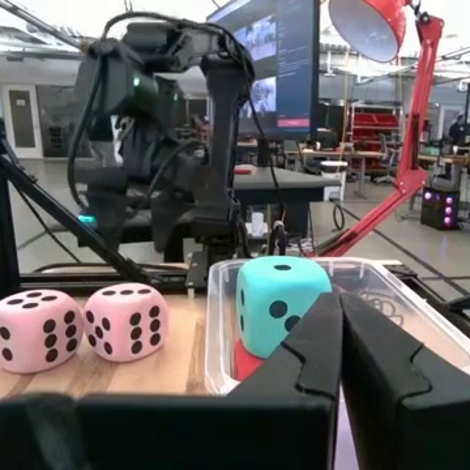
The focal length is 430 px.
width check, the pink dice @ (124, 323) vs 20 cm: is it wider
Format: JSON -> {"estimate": false}
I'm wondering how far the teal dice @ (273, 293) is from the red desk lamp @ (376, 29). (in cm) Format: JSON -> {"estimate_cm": 41.4}
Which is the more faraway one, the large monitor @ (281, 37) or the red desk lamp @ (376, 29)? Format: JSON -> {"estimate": "large monitor"}
